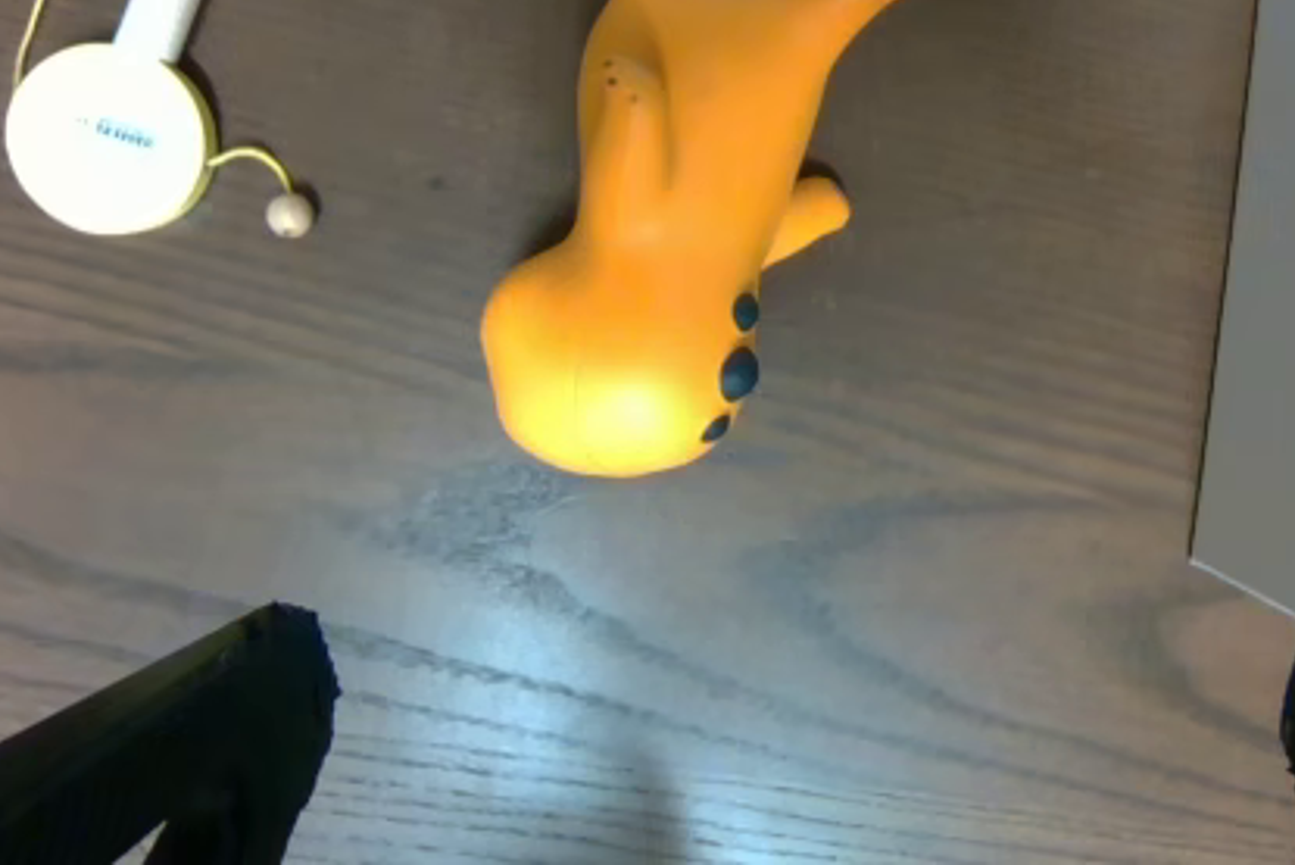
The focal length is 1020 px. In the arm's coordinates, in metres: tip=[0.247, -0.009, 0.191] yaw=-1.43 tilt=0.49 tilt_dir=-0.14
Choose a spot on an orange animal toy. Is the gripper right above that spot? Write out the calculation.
Orange animal toy: pixel (622, 313)
Going straight down, the gripper lands at: (701, 450)
Error right in the picture ≈ -0.019 m
Error up in the picture ≈ 0.033 m
Picture right, in the arm's axes = (cos(yaw), sin(yaw)) = (cos(-1.43), sin(-1.43)) = (0.140, -0.990)
Picture up, in the arm's axes = (-sin(yaw), cos(yaw)) = (0.990, 0.140)
Move = error right · picture right + error up · picture up = -0.019 · (0.140, -0.990) + 0.033 · (0.990, 0.140) = (0.030, 0.023) m
Goal = tip + move = (0.247, -0.009) + (0.030, 0.023) = (0.277, 0.014) m
Length of the move = √(0.030² + 0.023²) = 0.038 m
Lined up (within 0.02 m)? 0.038 ≥ 0.02, so no
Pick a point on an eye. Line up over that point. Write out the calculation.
Eye: pixel (741, 366)
Going straight down, the gripper lands at: (701, 450)
Error right in the picture ≈ 0.009 m
Error up in the picture ≈ 0.021 m
Picture right, in the arm's axes = (cos(yaw), sin(yaw)) = (cos(-1.43), sin(-1.43)) = (0.140, -0.990)
Picture up, in the arm's axes = (-sin(yaw), cos(yaw)) = (0.990, 0.140)
Move = error right · picture right + error up · picture up = 0.009 · (0.140, -0.990) + 0.021 · (0.990, 0.140) = (0.022, -0.006) m
Goal = tip + move = (0.247, -0.009) + (0.022, -0.006) = (0.269, -0.015) m
Length of the move = √(0.022² + (-0.006)²) = 0.023 m
Already lined up (within 0.02 m)? 0.023 ≥ 0.02, so no
